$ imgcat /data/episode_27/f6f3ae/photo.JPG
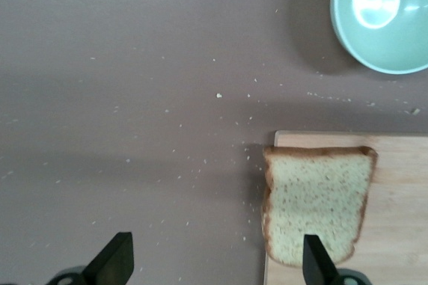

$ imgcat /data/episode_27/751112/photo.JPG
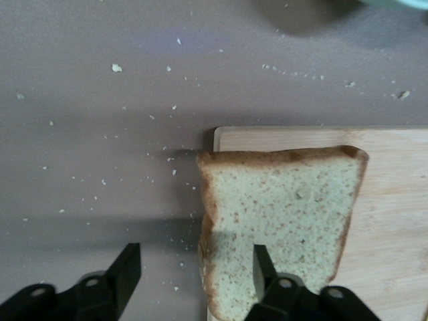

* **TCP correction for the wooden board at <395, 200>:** 6 inches right, 1 inch up
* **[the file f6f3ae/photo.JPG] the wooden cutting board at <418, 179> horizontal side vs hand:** right
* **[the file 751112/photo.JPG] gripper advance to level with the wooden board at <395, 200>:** 2 inches
